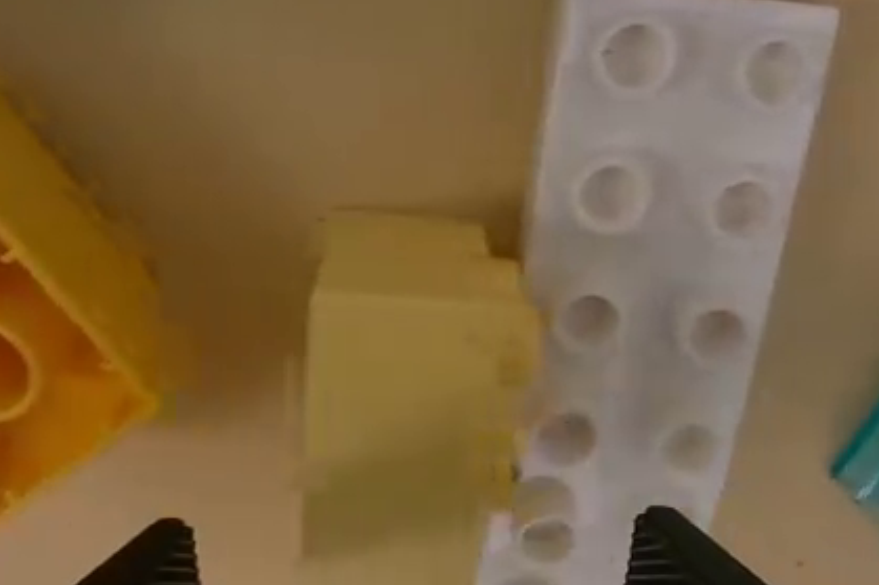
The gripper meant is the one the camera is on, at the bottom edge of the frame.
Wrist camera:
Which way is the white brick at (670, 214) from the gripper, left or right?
right
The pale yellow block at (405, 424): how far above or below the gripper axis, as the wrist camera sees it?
up by 0.017 metres
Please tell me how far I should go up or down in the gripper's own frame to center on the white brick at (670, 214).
up by 0.032 metres
